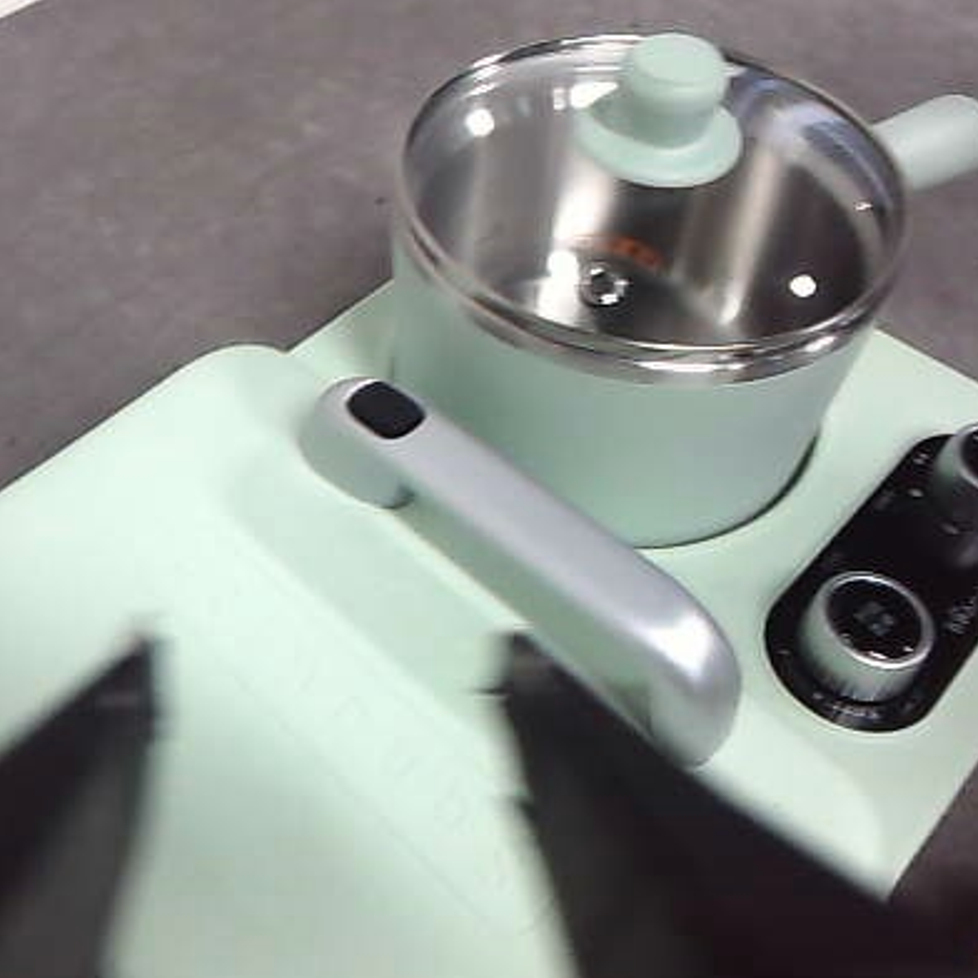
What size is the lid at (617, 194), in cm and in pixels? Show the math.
Real size: about 15.1 cm
Endpoints: (414, 121), (884, 290)
Size in pixels = sqrt((884 - 414)^2 + (290 - 121)^2) = 499 px
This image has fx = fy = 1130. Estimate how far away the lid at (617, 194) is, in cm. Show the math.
Distance from the camera = focal length * real size / size in pixels = 1130 * 15.1 / 499 = 34.2 cm
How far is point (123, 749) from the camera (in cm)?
10.7
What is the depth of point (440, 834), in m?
0.28
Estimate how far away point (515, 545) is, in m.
0.29
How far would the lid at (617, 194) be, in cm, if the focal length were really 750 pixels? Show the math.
Distance from the camera = focal length * real size / size in pixels = 750 * 15.1 / 499 = 22.7 cm
